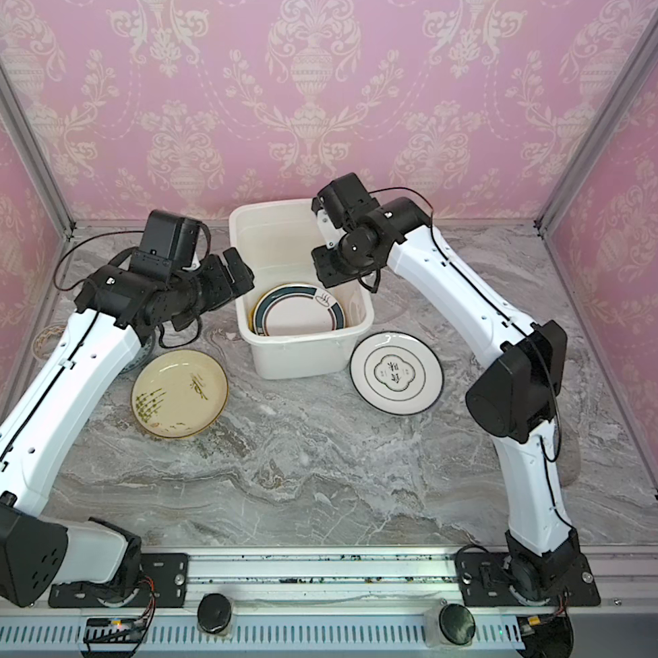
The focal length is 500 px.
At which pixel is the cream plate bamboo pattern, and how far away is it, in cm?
(176, 393), 94.6 cm
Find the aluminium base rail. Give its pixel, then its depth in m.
(393, 604), 0.741 m
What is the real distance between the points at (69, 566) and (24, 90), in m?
0.87
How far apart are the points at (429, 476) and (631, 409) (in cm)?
45.8
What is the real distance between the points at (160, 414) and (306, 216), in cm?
47.4
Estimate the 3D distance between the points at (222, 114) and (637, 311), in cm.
90.9
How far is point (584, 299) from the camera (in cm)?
113.4
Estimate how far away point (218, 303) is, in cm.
67.4
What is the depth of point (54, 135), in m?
1.08
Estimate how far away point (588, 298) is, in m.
1.12
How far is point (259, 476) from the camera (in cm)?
85.5
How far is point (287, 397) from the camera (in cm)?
94.7
